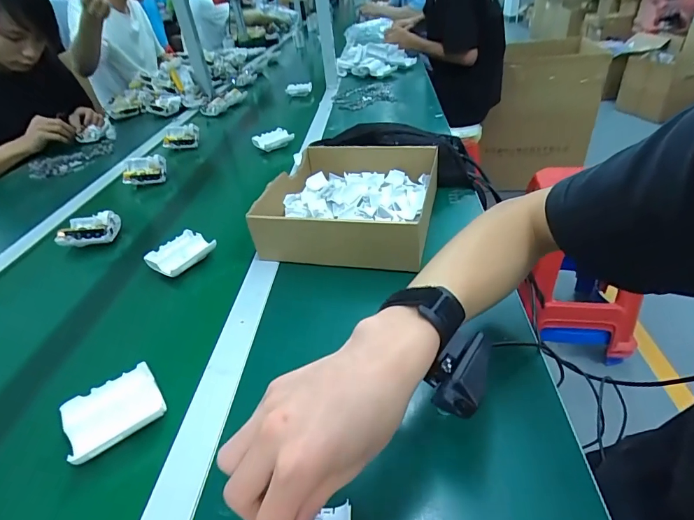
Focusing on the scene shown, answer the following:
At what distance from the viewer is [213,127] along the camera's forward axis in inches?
49.26

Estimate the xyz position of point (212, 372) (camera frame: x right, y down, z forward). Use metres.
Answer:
(-0.138, 0.116, 0.410)

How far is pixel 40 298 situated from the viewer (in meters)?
0.609

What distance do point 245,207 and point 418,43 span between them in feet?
3.223

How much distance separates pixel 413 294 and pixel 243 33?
6.627ft

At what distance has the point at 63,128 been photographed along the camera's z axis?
101.7 cm

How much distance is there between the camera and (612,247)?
29.8cm

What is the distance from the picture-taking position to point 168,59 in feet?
4.295

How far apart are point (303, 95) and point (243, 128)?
9.19 inches

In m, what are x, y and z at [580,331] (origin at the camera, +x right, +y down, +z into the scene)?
(0.648, 0.199, 1.111)

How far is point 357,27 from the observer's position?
1.810 m

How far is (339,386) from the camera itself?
0.790ft

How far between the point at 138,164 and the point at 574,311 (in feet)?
3.700

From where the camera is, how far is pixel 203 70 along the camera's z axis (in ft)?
4.240

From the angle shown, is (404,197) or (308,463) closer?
(308,463)

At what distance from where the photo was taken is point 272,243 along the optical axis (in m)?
0.523

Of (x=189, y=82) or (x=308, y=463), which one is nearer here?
(x=308, y=463)

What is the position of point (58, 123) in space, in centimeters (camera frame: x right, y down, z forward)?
(-72.5, -34.3, 100.4)

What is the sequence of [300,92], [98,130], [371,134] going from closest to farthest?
[371,134]
[98,130]
[300,92]

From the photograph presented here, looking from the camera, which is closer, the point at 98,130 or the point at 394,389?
the point at 394,389

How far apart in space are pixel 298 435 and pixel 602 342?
3.851 feet

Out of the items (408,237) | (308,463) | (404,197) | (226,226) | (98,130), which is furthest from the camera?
(226,226)

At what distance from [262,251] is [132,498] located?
29.9cm
